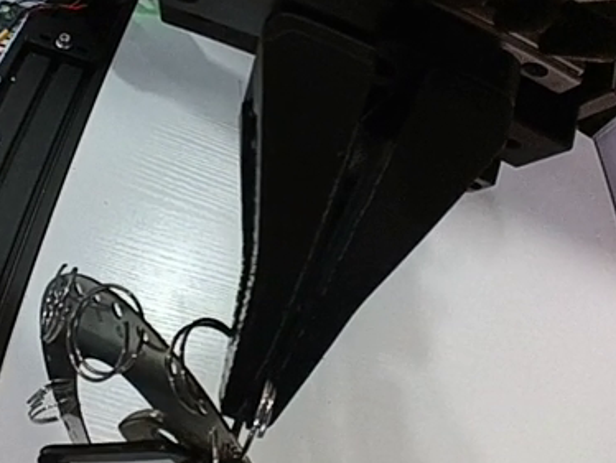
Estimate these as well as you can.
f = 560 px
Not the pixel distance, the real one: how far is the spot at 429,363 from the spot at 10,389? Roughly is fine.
~32 centimeters

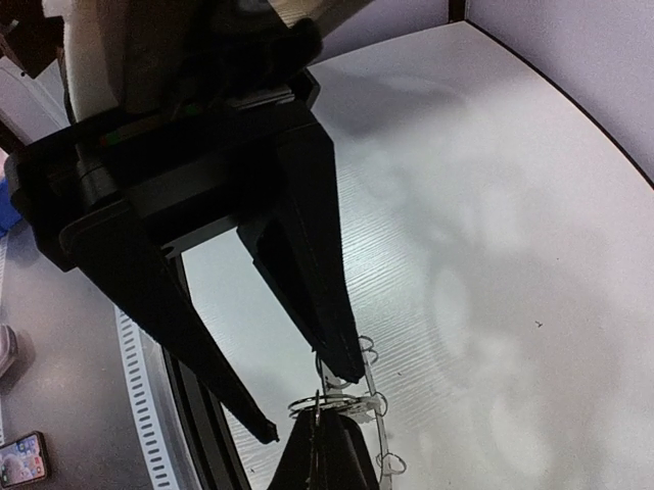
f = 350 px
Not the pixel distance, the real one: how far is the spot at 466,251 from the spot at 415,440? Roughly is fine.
~23 centimeters

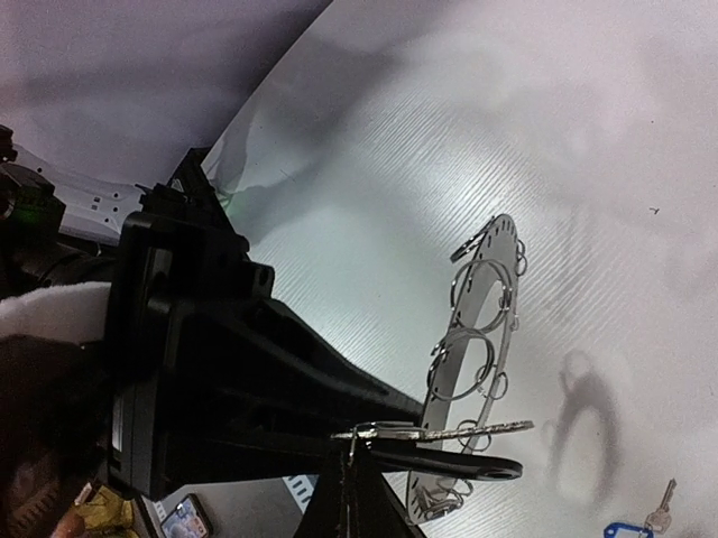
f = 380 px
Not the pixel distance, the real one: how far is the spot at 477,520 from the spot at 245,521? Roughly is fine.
~33 centimeters

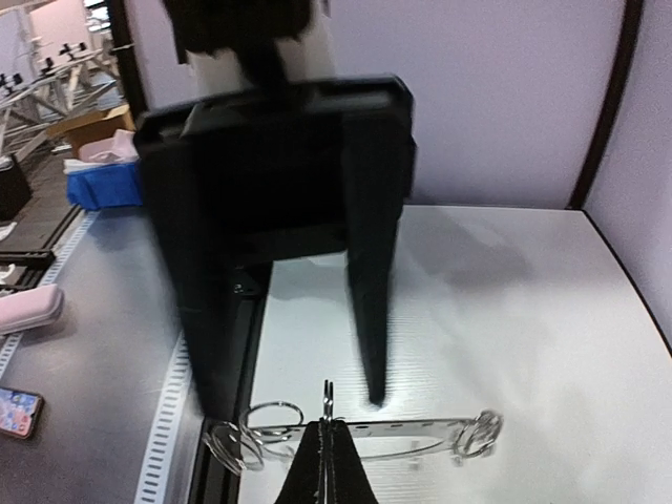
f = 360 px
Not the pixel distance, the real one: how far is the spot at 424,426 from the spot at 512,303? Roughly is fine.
~26 centimeters

